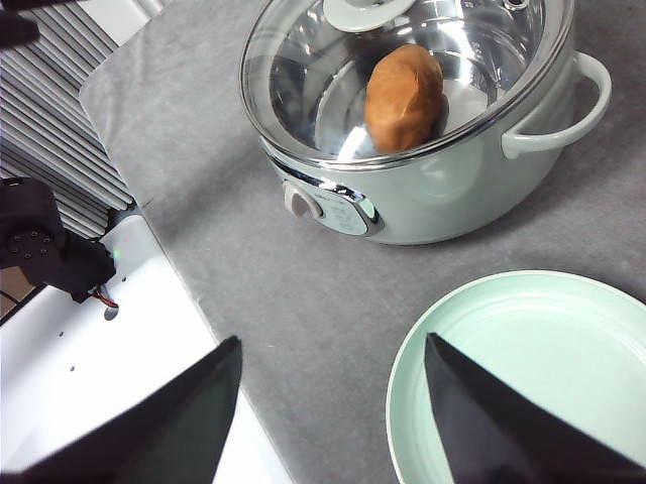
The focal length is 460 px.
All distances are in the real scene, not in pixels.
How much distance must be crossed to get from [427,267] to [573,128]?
0.164 meters

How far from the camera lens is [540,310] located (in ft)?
1.090

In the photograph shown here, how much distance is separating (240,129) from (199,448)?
0.493 m

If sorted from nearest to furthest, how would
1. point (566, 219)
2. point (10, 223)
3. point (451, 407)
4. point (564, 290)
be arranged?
1. point (451, 407)
2. point (564, 290)
3. point (566, 219)
4. point (10, 223)

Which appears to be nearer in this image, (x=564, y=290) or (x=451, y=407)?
(x=451, y=407)

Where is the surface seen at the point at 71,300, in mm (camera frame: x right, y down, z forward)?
(-302, 70, 532)

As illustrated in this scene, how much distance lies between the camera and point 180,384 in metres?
0.096

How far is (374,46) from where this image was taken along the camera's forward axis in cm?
43.1

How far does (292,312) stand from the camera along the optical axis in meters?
0.418

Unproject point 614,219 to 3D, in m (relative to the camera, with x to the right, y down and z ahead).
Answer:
(0.215, -0.016, 0.349)

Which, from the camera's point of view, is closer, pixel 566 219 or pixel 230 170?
pixel 566 219

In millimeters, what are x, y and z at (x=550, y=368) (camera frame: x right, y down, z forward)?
(152, 89, 318)

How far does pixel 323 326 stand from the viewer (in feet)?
1.314

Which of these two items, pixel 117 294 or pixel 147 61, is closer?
pixel 117 294

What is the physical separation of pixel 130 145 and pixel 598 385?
587mm

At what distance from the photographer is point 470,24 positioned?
390mm

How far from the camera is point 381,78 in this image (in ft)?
1.178

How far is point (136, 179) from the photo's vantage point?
1.901 feet

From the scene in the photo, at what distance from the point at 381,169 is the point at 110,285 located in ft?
1.235

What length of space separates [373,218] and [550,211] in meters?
0.150

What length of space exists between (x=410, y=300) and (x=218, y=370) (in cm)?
29.3

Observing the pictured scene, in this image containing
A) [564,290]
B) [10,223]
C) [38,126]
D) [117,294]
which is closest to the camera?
[564,290]

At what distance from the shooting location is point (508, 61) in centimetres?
37.2
